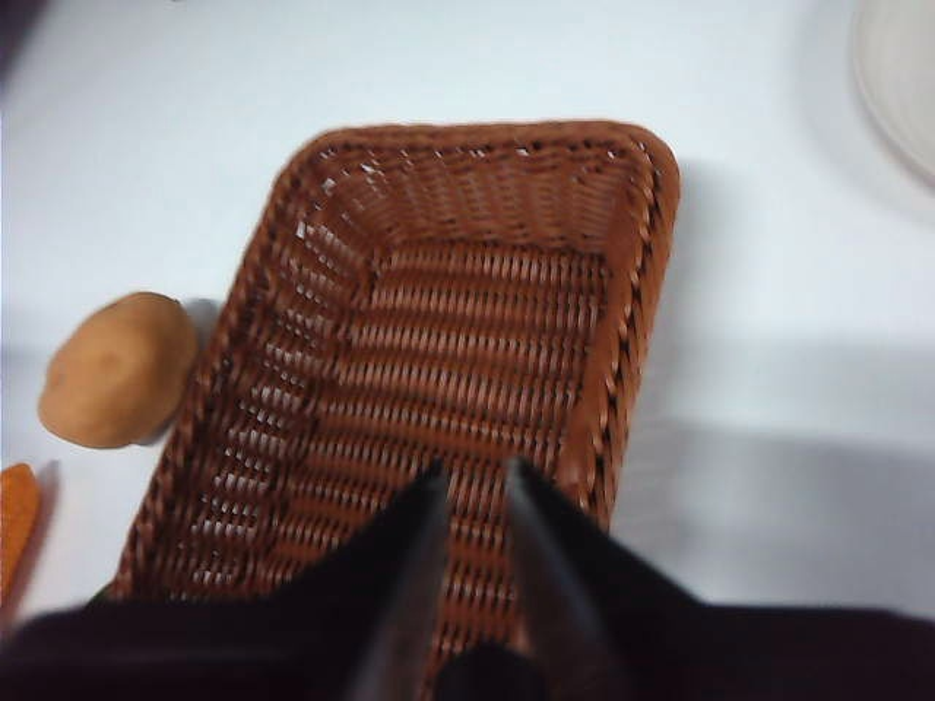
1. To point directly at the basket near x=468, y=139, which way does the arm need to shift in the wrist camera view, upward or downward?
Up.
2. How far past the fingertips, in the pointing direction, is the basket near x=468, y=139?
20.0 cm.
